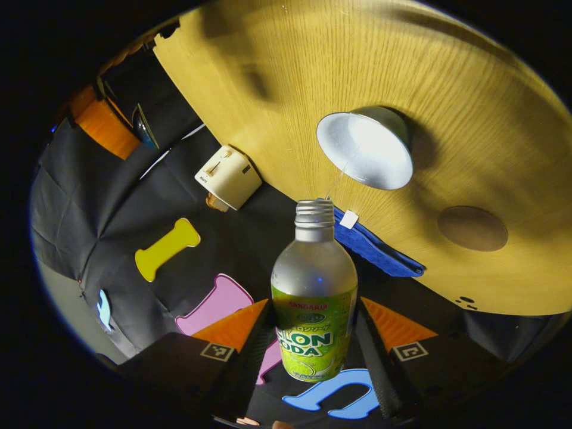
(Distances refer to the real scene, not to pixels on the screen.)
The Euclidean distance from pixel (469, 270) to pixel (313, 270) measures 31.2 centimeters.
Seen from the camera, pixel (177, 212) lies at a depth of 61.0 centimeters.
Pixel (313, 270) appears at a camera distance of 10.7 centimeters.
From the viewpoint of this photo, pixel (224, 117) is 36.2 centimeters away.
